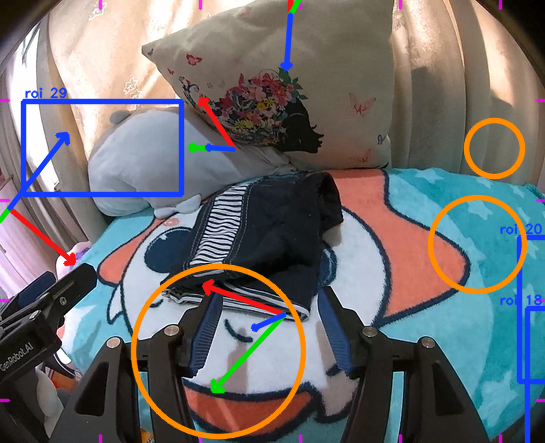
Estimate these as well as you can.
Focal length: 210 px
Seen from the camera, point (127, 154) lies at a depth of 28.3 cm.
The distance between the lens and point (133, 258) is 27.2 cm.
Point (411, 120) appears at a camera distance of 25.0 cm.
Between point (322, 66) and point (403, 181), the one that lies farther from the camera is point (403, 181).
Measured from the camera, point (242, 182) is 35.2 cm away.
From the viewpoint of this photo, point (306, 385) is 11.8 cm away.
